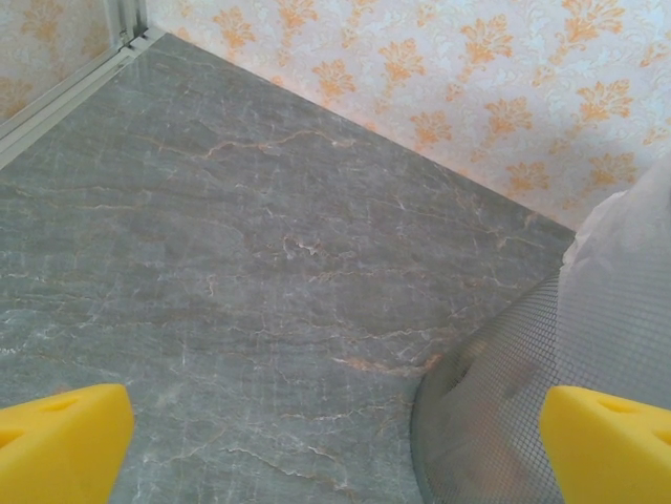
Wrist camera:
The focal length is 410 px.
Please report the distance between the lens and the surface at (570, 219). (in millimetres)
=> 564 mm
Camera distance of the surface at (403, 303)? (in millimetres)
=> 432 mm
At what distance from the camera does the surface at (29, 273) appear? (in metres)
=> 0.344 m
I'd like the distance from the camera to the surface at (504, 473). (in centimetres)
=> 24.3 cm
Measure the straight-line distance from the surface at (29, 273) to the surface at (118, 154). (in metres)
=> 0.148 m
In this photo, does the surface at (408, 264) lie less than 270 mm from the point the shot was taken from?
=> no
